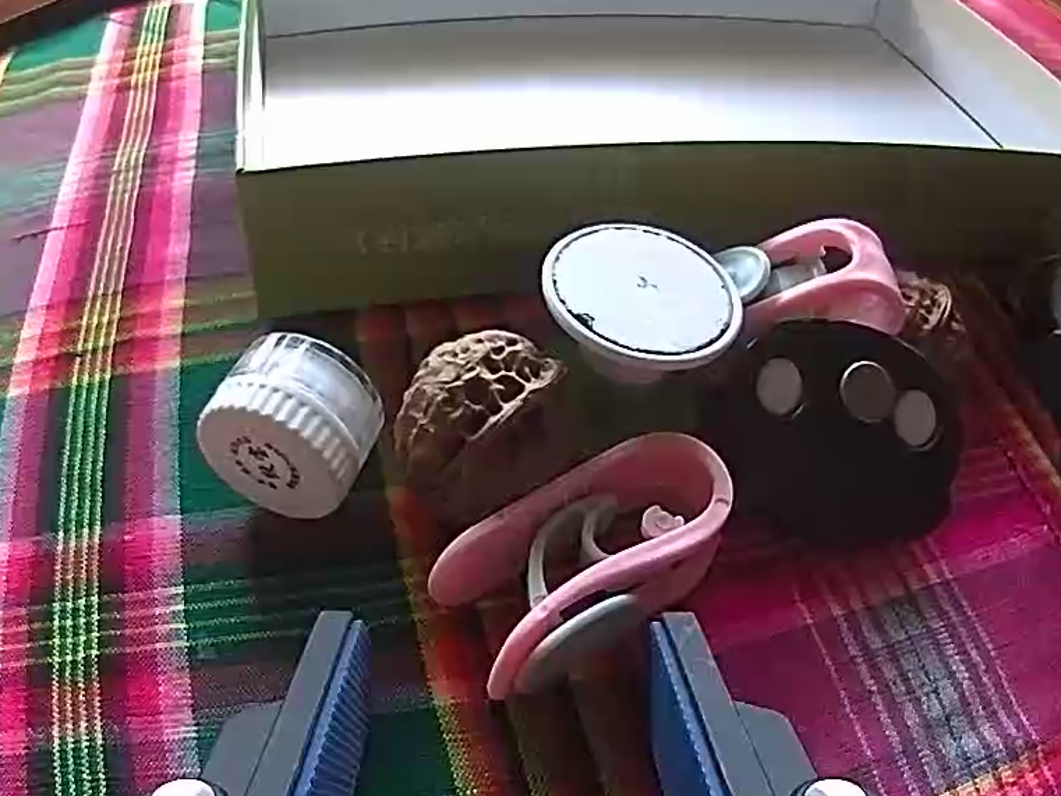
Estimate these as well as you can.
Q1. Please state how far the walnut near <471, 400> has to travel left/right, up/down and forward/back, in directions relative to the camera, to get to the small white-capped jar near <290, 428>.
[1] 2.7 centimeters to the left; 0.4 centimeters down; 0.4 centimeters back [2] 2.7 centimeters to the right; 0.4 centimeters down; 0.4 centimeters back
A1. 1

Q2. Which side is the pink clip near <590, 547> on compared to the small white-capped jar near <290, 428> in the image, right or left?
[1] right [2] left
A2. 1

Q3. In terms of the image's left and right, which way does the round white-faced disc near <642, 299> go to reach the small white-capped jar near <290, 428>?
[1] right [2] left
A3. 2

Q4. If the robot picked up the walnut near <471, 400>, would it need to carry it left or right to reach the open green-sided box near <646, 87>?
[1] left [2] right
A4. 2

